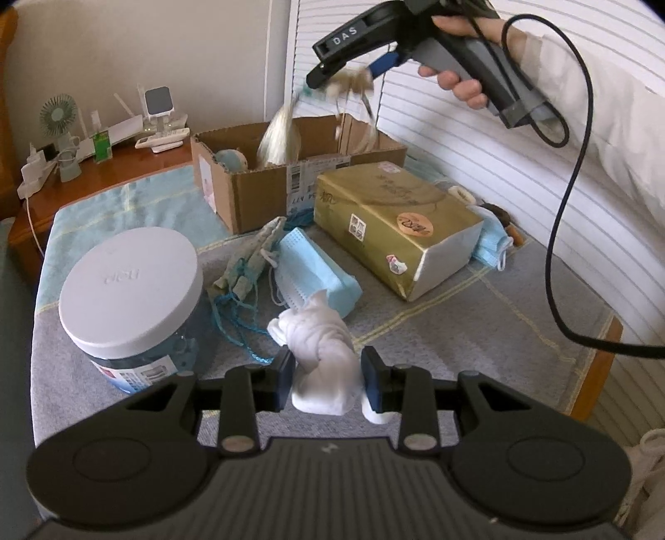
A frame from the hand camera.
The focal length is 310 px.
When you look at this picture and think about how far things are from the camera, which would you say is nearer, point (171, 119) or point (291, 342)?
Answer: point (291, 342)
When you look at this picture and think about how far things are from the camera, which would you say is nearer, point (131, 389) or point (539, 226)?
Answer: point (131, 389)
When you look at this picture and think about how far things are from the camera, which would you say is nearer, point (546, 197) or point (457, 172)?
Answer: point (546, 197)
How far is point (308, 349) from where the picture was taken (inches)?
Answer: 5.1 in
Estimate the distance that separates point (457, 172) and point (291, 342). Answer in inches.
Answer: 17.2 in
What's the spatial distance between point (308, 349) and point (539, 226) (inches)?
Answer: 15.5 in
